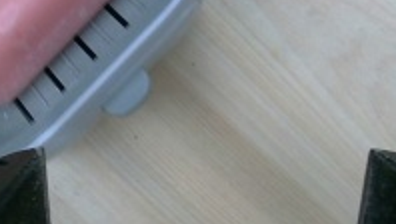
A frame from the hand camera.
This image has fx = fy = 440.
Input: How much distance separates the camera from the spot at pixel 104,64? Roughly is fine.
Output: 16 centimeters
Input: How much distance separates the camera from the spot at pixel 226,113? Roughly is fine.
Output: 21 centimeters
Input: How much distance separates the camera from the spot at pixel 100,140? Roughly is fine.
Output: 21 centimeters
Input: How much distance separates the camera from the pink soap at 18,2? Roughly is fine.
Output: 17 centimeters
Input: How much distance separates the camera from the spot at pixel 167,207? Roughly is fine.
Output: 21 centimeters
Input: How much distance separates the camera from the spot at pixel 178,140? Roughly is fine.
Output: 21 centimeters
